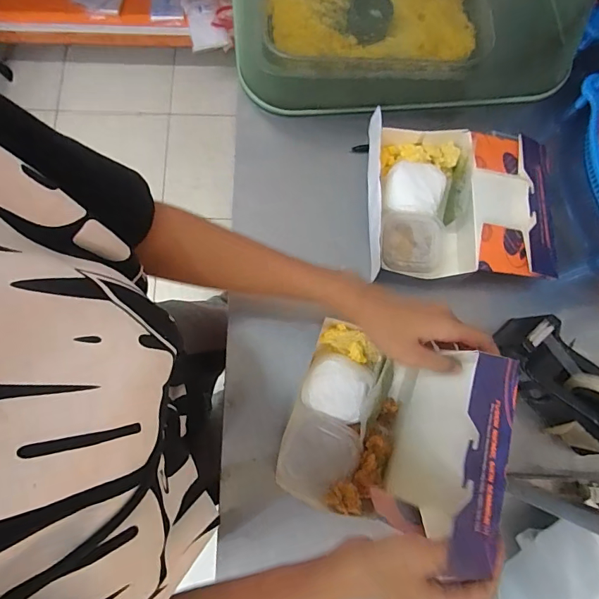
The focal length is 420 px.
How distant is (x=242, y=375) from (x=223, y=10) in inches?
45.82

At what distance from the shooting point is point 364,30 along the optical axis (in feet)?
1.831

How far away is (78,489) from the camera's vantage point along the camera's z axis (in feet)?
0.657

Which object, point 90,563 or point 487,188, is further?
point 487,188

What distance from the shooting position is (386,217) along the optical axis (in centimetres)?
50.7

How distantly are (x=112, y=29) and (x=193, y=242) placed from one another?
130.6cm

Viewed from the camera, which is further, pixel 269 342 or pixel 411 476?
pixel 269 342

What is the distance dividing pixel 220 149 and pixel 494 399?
1.303 m

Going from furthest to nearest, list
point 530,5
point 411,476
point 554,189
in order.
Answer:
point 554,189
point 530,5
point 411,476

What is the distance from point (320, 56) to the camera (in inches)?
20.14

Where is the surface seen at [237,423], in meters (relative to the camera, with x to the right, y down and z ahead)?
(-0.071, 0.142, 0.481)

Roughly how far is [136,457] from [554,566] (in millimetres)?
384

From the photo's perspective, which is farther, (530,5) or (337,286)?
(530,5)

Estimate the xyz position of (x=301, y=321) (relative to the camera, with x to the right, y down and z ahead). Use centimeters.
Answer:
(0.2, 2.7, 51.6)

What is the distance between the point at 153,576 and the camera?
0.820 feet

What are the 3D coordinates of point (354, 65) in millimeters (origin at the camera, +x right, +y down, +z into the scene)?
(69, -290, 520)

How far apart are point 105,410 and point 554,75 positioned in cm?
62.9

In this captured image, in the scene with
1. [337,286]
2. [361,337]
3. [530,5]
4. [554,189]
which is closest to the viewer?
[337,286]

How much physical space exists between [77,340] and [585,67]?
2.394 feet

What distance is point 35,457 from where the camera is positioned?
0.186 meters

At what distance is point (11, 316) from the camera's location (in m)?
0.190

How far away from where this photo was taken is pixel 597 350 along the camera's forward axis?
1.865 feet

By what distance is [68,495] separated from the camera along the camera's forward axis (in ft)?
0.638
